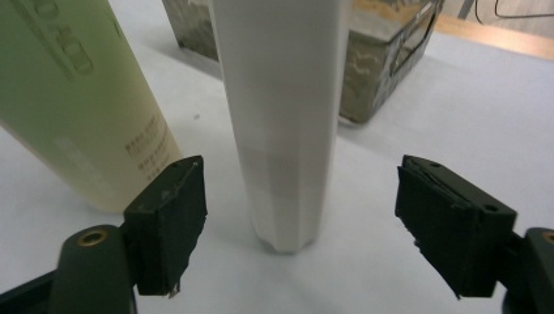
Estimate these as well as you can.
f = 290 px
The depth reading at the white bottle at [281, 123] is 107 millimetres.
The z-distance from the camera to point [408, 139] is 239 millimetres.
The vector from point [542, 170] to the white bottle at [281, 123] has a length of 227 millimetres.
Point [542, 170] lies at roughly 213 millimetres from the camera.
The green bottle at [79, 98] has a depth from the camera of 135 millimetres.
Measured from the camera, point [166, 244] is 68 millimetres away.
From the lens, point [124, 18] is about 411 millimetres away.
